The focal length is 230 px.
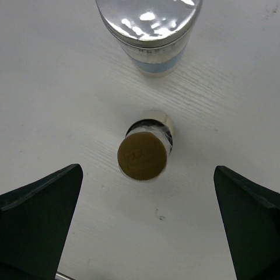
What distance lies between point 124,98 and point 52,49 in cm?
10.2

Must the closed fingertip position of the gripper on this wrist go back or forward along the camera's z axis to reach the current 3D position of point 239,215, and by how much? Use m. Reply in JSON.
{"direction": "back", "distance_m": 0.049}

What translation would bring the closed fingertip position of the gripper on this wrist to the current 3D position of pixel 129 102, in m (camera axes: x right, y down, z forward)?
(-0.018, -0.064, 0.123)

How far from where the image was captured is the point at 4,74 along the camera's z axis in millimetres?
283

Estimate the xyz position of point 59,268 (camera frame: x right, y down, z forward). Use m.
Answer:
(-0.109, 0.175, 0.312)

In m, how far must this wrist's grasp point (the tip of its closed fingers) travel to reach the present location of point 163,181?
0.138

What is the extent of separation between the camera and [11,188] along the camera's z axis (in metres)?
0.303

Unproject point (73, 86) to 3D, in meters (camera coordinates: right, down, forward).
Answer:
(-0.078, -0.063, 0.277)

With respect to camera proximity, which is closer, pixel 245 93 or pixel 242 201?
pixel 242 201

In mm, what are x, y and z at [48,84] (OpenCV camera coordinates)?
(-108, -66, 279)

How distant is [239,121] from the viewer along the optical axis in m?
0.263

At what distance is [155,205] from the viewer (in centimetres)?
28.7

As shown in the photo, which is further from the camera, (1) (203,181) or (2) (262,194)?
(1) (203,181)

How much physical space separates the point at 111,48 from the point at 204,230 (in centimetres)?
25.0

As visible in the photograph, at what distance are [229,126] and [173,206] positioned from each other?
4.74 inches

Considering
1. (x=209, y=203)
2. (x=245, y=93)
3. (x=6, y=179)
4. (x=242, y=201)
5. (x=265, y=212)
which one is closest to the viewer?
(x=265, y=212)

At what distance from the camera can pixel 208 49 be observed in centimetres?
25.5

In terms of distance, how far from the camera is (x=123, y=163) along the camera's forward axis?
12.4 centimetres

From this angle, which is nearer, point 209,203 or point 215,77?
point 215,77

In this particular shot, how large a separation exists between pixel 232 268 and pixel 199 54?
0.275m

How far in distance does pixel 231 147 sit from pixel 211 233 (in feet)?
0.375

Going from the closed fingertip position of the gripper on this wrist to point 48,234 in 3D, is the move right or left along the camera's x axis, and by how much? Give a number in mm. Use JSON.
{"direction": "left", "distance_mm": 47}

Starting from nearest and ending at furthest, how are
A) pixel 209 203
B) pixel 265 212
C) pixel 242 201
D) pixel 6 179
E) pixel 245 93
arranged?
pixel 265 212 < pixel 242 201 < pixel 245 93 < pixel 209 203 < pixel 6 179

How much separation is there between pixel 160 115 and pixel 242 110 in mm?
97

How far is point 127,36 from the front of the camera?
0.122 metres

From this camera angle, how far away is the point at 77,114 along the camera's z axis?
0.921ft

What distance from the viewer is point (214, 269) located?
29.1 cm
